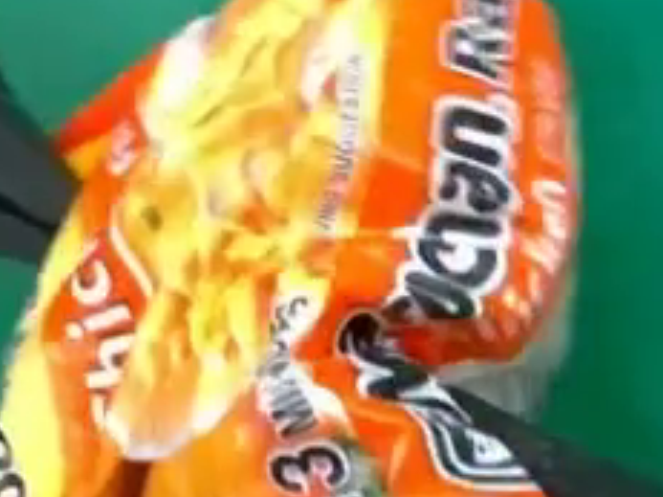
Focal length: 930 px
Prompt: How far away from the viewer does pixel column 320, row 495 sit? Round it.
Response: It's about 3 in away.

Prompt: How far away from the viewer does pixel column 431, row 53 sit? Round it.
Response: It's about 4 in away.

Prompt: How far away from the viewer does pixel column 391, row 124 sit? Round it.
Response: It's about 4 in away.

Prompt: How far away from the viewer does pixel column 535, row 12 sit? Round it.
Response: It's about 5 in away.

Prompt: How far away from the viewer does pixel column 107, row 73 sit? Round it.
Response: It's about 8 in away.

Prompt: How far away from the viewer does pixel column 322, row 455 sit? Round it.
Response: It's about 3 in away.

